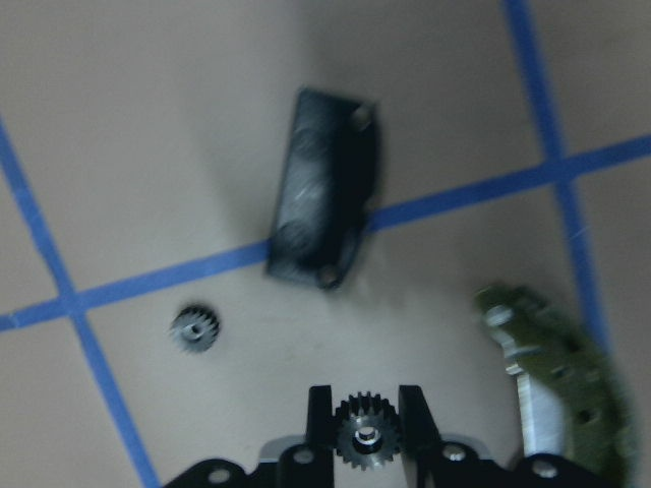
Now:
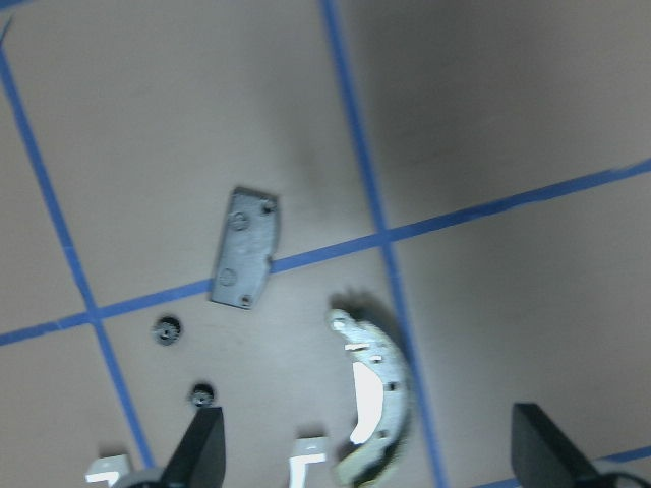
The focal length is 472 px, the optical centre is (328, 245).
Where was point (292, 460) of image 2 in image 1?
out of view
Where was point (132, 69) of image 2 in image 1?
out of view
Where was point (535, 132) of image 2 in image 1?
out of view
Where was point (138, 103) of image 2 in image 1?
out of view
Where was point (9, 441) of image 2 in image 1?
out of view
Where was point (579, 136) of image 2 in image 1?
out of view
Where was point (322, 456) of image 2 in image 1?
out of view
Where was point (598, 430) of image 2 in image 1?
out of view
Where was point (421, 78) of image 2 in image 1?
out of view
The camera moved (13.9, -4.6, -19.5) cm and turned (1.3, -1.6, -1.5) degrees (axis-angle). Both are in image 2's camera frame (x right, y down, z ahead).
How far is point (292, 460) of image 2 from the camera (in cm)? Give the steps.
In image 1: out of view, so can't triangulate
Estimated depth ≈ 42.1 cm
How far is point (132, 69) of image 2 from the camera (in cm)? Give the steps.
In image 1: out of view, so can't triangulate
Estimated depth ≈ 38.2 cm
